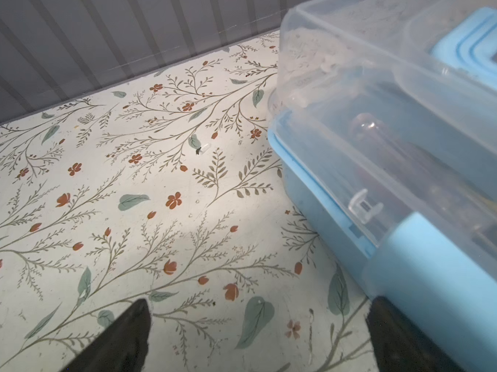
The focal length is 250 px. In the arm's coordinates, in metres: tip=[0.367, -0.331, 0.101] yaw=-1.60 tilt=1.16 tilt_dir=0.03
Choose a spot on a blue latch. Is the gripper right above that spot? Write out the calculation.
Blue latch: pixel (441, 293)
Going straight down, the gripper lands at: (277, 343)
Gap right in the picture ≈ 0.056 m
Gap up in the picture ≈ -0.002 m
Picture right, in the arm's axes = (cos(yaw), sin(yaw)) = (cos(-1.60), sin(-1.60)) = (-0.029, -1.000)
Picture up, in the arm's axes = (-sin(yaw), cos(yaw)) = (1.000, -0.029)
Move = gap right × picture right + gap up × picture up = 0.056 × (-0.029, -1.000) + (-0.002) × (1.000, -0.029) = (-0.004, -0.056) m
Target = tip + move = (0.367, -0.331) + (-0.004, -0.056) = (0.363, -0.387) m
Distance to move = √((-0.004)² + (-0.056)²) = 0.056 m
Lined up (within 0.02 m)? 0.056 ≥ 0.02, so no
